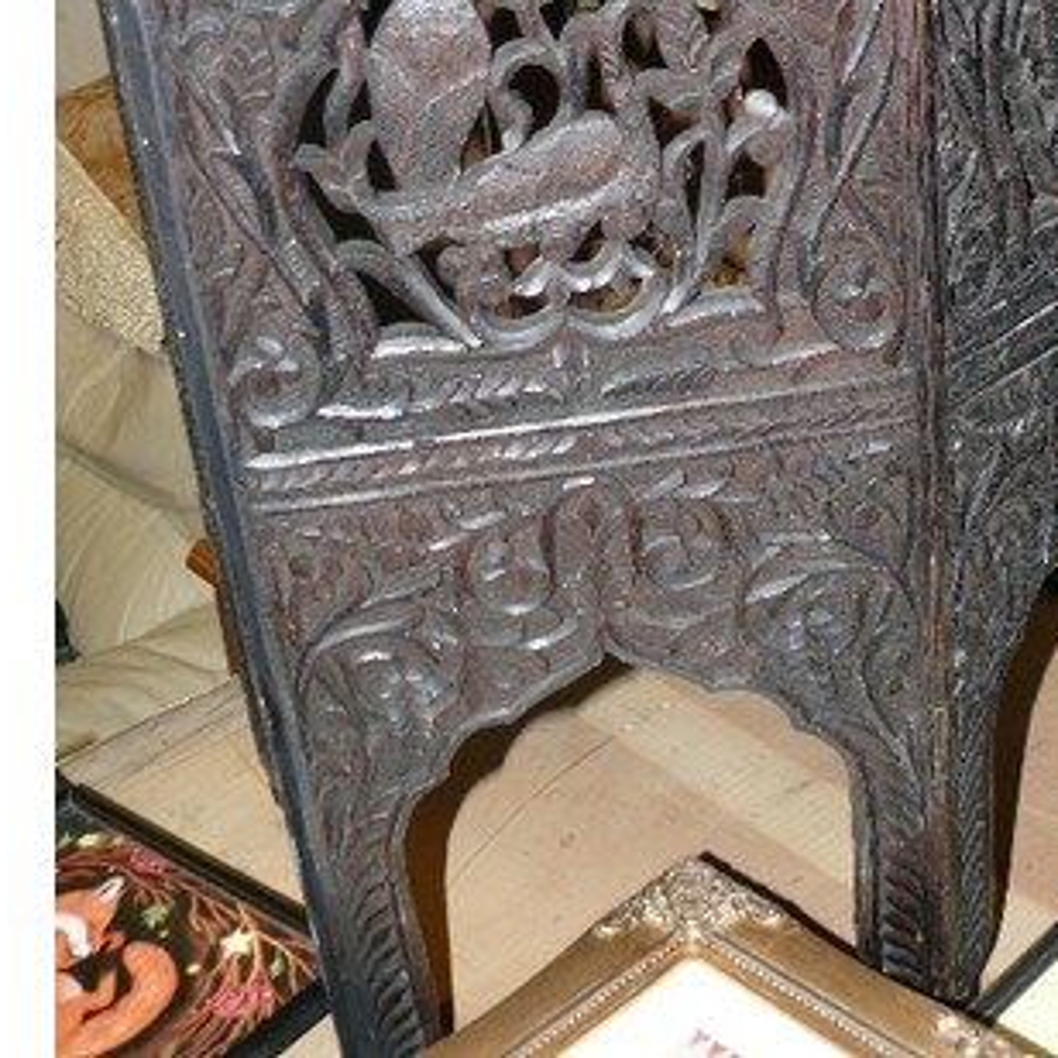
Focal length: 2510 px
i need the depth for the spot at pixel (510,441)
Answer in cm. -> Its depth is about 93.7 cm.
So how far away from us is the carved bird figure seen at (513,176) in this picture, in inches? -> About 35.8 in from the camera.
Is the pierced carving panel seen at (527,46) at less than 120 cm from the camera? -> Yes
